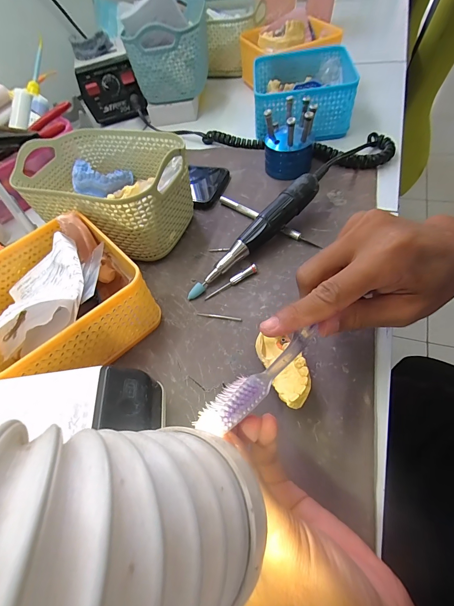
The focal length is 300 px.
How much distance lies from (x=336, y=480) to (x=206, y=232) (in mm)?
270

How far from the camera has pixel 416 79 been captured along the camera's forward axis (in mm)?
789

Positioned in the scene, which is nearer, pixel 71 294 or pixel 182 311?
pixel 71 294

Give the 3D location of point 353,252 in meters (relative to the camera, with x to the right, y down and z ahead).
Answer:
(0.077, -0.030, 0.184)

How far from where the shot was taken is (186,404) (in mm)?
229

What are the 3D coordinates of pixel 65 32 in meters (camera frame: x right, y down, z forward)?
(-0.291, -0.481, 0.565)

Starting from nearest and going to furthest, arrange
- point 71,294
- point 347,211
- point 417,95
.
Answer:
point 71,294, point 347,211, point 417,95

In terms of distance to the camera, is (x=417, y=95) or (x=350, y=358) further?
(x=417, y=95)

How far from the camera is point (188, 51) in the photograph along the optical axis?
44.0 centimetres

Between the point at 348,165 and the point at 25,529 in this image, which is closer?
the point at 25,529

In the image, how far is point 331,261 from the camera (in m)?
0.19

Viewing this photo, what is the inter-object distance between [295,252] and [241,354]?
0.417 ft

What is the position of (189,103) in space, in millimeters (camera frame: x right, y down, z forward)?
(-60, -316, 498)

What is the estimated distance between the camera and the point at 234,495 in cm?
8.8

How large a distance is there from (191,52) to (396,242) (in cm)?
44.8

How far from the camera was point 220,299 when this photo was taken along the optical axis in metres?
0.29

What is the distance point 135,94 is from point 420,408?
2.155ft

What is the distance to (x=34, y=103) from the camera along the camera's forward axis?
436mm

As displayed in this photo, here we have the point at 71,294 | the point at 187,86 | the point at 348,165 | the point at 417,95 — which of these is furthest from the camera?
the point at 417,95

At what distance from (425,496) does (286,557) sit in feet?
1.21

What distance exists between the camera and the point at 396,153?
0.39m

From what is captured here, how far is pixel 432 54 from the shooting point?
0.76 metres

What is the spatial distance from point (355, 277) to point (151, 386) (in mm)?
143
